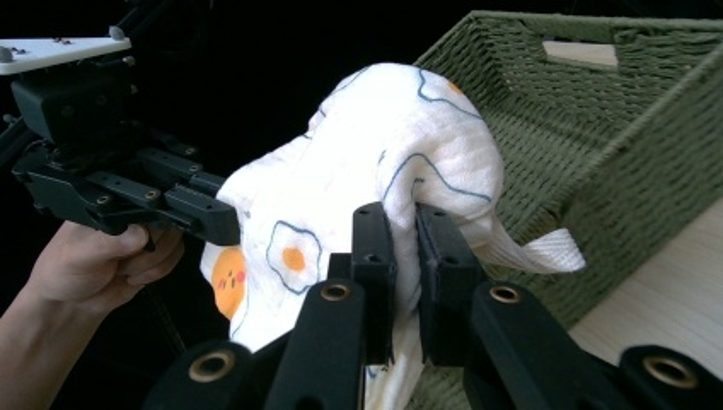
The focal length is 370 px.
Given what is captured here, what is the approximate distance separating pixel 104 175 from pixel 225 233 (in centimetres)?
8.6

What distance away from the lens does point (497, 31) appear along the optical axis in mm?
397

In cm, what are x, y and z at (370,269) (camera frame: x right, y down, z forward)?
(0.2, 1.3, 7.6)

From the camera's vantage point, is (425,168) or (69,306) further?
(69,306)

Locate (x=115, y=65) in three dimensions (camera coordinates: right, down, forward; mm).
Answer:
(-144, -81, 215)

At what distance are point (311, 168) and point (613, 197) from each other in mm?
191

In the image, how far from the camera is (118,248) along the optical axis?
21.3 cm

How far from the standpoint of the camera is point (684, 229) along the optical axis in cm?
27.0

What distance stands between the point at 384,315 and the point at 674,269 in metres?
0.284

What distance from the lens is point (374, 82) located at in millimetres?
137

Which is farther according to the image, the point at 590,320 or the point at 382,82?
the point at 590,320

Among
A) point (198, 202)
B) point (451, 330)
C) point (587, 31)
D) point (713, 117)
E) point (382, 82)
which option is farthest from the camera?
point (587, 31)

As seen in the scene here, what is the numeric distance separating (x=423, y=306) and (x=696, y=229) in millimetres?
293

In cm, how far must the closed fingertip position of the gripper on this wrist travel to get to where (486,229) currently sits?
3.2

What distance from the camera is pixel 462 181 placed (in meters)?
0.109

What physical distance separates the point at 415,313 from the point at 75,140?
0.223 m

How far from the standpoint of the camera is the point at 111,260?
233 mm

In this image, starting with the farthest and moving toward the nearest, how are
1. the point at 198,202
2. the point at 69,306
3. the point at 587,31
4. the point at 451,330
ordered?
the point at 587,31
the point at 69,306
the point at 198,202
the point at 451,330

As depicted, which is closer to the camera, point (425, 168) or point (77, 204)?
point (425, 168)

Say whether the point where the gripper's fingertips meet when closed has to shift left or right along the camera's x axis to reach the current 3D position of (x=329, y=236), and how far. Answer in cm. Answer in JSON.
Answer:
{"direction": "left", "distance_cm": 1.8}

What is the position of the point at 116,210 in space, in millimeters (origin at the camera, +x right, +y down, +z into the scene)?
(-126, 3, 190)

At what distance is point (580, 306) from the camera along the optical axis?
0.867 ft

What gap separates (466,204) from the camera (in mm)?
110

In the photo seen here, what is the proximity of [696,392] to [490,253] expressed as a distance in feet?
0.285

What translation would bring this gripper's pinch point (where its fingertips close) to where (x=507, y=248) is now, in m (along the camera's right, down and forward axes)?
(0.047, 0.010, 0.029)

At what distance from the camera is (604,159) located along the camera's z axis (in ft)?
0.679

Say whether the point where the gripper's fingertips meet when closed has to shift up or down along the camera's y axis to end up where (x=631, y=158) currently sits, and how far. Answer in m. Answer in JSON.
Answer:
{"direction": "up", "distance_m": 0.034}
